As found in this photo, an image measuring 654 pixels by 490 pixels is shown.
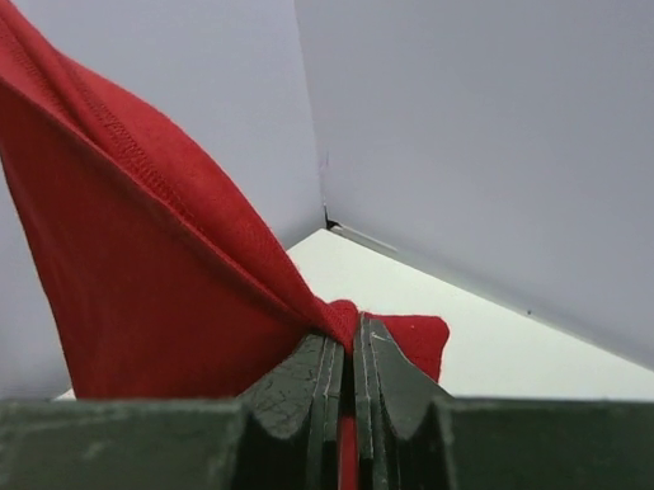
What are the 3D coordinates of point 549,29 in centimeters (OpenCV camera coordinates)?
(29.0, -28.1, 63.3)

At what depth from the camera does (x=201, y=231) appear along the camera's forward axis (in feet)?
0.475

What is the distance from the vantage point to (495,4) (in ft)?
2.186

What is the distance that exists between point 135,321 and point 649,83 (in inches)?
25.66

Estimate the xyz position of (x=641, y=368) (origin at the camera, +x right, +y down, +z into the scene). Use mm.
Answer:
(478, 188, 732)

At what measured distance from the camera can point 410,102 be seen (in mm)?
862

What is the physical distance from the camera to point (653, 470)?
0.030m

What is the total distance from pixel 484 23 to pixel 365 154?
0.378 m

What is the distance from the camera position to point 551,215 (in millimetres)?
770

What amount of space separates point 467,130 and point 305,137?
40.5 cm

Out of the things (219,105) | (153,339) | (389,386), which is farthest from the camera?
(219,105)

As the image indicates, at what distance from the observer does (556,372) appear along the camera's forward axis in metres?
0.747

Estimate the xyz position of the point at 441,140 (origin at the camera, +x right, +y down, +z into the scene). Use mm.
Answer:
(198, -181, 855)

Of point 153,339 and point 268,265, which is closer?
point 268,265

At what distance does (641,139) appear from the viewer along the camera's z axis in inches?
24.27

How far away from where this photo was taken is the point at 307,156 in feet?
3.687

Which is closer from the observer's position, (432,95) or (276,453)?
(276,453)

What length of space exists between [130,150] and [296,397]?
9.8cm

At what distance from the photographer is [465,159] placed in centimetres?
83.8

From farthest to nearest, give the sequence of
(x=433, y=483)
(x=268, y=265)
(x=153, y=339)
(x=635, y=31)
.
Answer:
(x=635, y=31) → (x=153, y=339) → (x=268, y=265) → (x=433, y=483)

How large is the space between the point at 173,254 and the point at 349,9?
82.1 cm

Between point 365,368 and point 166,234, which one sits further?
point 166,234

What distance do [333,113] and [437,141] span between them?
0.838 feet
